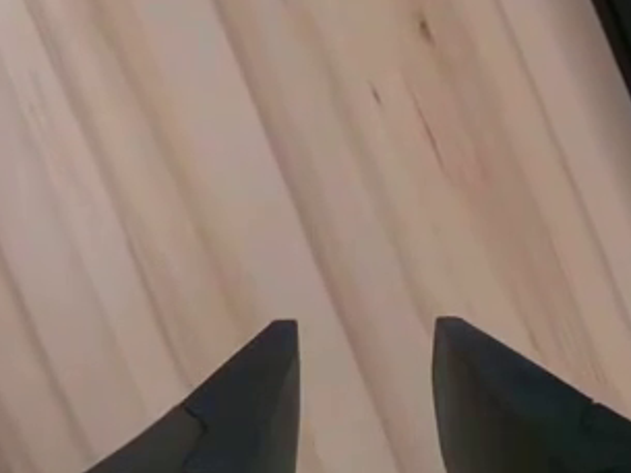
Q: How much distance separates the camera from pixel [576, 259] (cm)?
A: 24.0 cm, roughly.
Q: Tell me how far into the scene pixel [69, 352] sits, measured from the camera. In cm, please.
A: 21.4 cm from the camera.
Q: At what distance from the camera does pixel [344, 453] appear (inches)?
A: 8.9 in from the camera.
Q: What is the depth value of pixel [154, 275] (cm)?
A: It's 21.9 cm away.
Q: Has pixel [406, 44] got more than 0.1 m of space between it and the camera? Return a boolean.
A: true
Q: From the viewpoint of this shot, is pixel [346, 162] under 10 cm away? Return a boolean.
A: false
